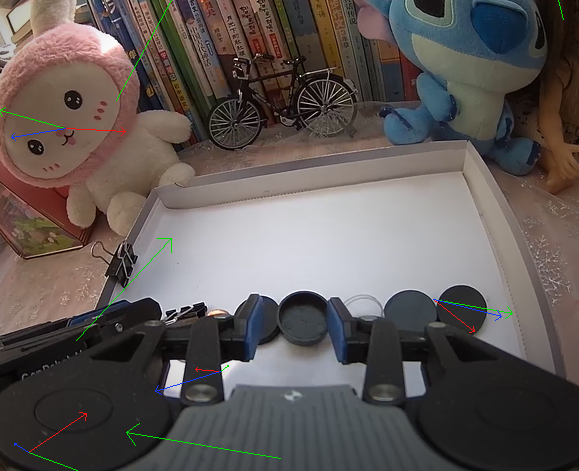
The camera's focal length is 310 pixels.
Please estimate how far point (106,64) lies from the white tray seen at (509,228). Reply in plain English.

Close to 33.9 cm.

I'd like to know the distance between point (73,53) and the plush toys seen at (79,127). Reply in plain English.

Straight line: 6.7 cm.

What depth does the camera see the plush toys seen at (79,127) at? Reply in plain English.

About 21.8 cm from the camera.

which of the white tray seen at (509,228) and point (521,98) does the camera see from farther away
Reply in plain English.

Point (521,98) is further away.

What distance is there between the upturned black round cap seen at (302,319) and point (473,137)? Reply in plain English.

Roughly 20.4 cm in a straight line.

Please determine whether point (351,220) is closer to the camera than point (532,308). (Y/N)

N.

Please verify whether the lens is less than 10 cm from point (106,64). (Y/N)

N.

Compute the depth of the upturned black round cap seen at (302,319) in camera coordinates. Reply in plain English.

The depth is 18.9 cm.

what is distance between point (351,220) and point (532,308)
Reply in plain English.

I get 15.1 cm.

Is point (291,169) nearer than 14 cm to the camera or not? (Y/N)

N.

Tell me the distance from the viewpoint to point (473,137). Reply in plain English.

It's roughly 22.7 cm from the lens.

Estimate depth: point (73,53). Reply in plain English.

That's 18.2 cm.

